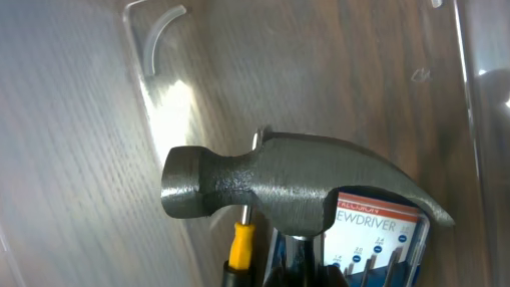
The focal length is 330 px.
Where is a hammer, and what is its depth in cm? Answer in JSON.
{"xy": [286, 179], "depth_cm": 8.0}
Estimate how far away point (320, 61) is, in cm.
15.8
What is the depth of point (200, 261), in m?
0.19
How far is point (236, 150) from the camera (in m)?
0.17
